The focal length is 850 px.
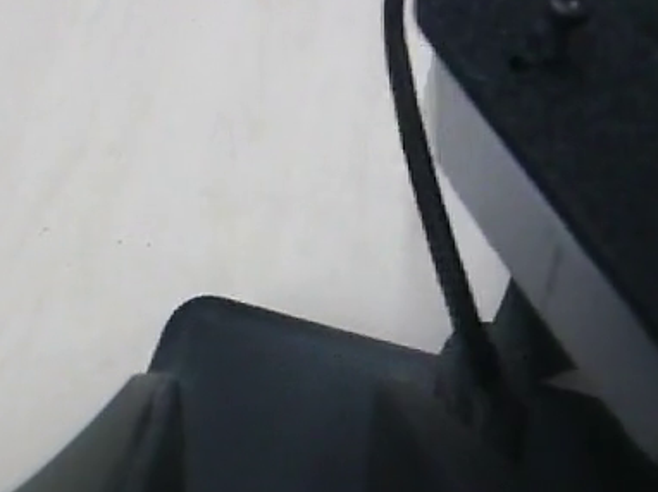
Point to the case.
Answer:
[267, 444]

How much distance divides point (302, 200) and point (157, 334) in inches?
2.85

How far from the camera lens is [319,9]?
0.35 metres

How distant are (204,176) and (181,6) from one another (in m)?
0.09

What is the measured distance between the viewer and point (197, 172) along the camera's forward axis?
33.1cm

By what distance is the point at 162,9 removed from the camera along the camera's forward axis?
37.4 centimetres

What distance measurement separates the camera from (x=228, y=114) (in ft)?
1.11

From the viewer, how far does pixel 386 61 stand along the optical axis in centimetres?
30.5

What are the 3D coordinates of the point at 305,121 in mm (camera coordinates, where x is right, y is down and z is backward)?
(-9, -49, -329)

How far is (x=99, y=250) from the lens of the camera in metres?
0.33

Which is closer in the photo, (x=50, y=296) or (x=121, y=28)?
(x=50, y=296)

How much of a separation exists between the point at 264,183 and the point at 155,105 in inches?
2.61

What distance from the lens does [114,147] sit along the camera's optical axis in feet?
1.14

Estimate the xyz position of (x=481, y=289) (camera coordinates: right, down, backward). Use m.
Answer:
(0.049, 0.014, -0.279)

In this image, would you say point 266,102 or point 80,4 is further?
point 80,4

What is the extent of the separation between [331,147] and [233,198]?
0.04m

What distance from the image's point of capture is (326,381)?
0.709ft

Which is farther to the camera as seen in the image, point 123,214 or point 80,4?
point 80,4
